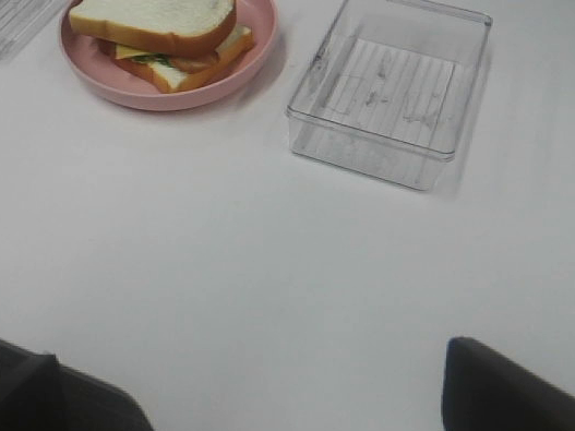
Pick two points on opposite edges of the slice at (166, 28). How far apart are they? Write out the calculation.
Physical size ≈ 14.2 cm
Edge pixels: (73, 28), (232, 28)
Size in pixels = 232 − 73 = 159 px
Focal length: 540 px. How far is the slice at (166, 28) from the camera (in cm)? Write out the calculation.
Depth = focal length × physical size / size in pixels = 540 × 14.2 / 159 = 48.2 cm
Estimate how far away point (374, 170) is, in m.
0.443
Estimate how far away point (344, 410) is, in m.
0.342
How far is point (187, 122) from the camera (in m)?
0.483
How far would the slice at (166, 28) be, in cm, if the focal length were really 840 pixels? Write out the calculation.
Depth = focal length × physical size / size in pixels = 840 × 14.2 / 159 = 75.0 cm
